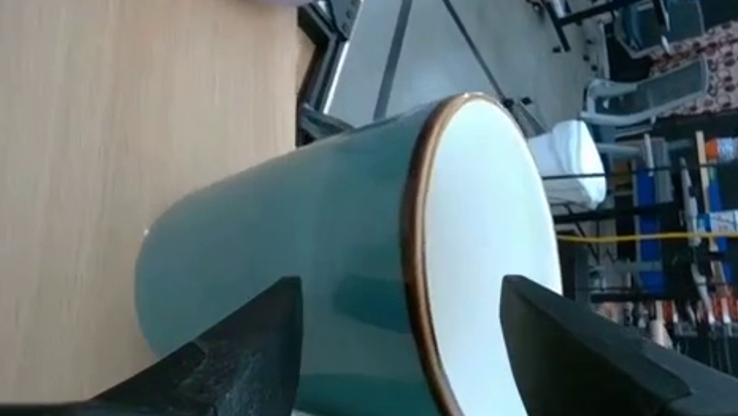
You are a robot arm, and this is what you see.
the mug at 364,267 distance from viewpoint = 0.110 m
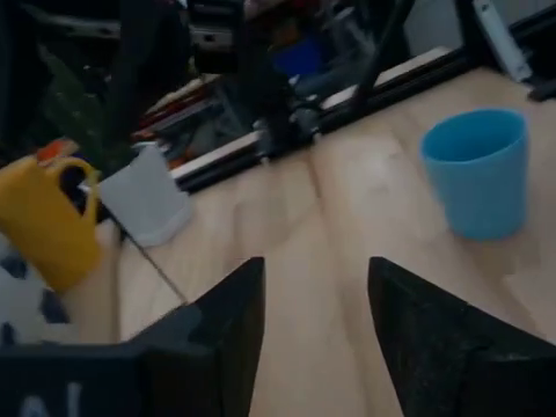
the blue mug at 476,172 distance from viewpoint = 0.299 m
